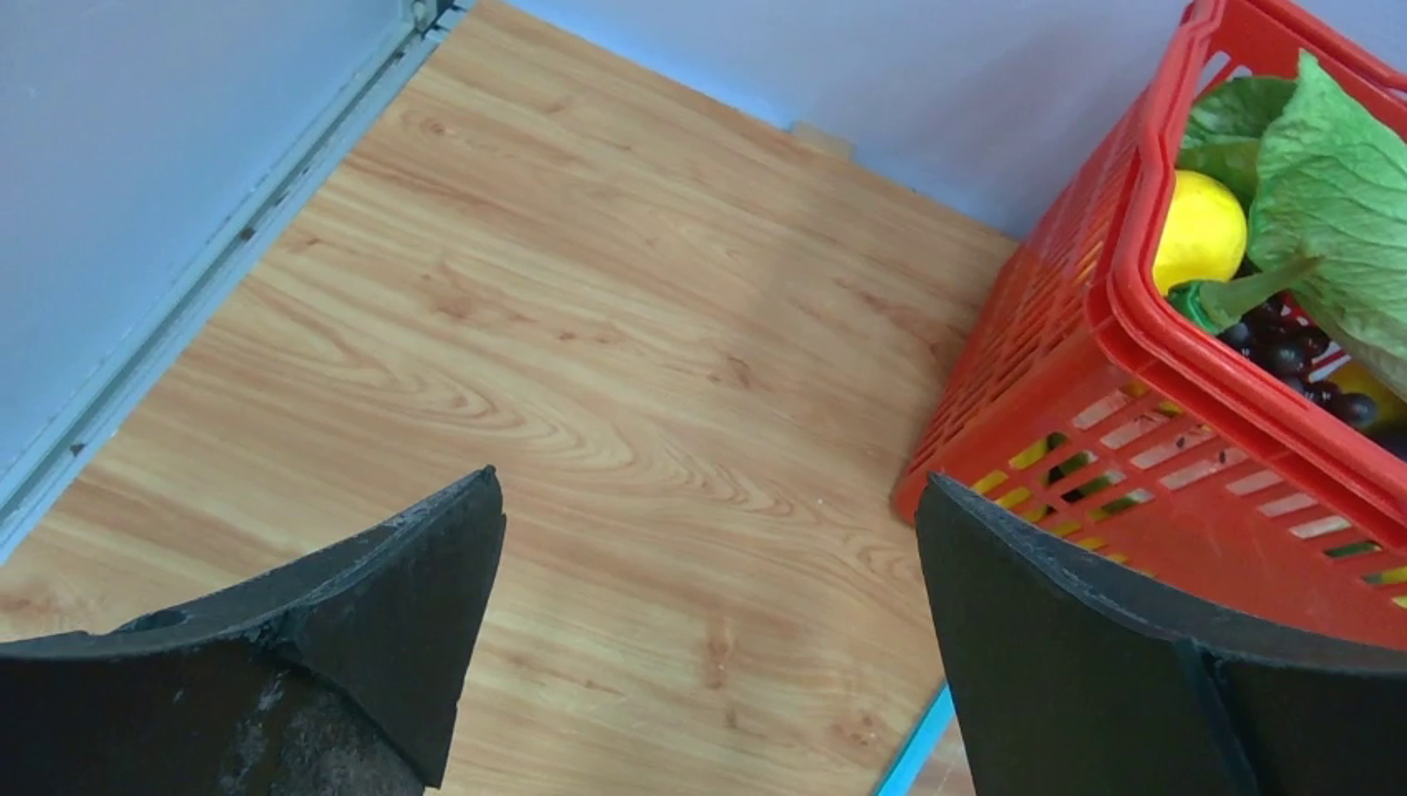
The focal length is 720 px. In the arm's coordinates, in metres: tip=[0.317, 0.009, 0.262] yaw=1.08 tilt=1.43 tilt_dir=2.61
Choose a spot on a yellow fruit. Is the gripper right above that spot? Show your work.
Yellow fruit: at (1203, 228)
Going straight down, the gripper lands at: (571, 686)
Gap right in the image ≈ 0.263 m
Gap up in the image ≈ 0.193 m
Image right, in the arm's axes = (cos(yaw), sin(yaw)) = (cos(1.08), sin(1.08)) = (0.471, 0.882)
Image up, in the arm's axes = (-sin(yaw), cos(yaw)) = (-0.882, 0.471)
Move = gap right * image right + gap up * image up = 0.263 * (0.471, 0.882) + 0.193 * (-0.882, 0.471) = (-0.046, 0.323) m
Target = tip + move = (0.317, 0.009) + (-0.046, 0.323) = (0.271, 0.332) m
Distance to move = sqrt((-0.046)^2 + 0.323^2) = 0.326 m
Lined up (within 0.02 m)? 0.326 >= 0.02, so no
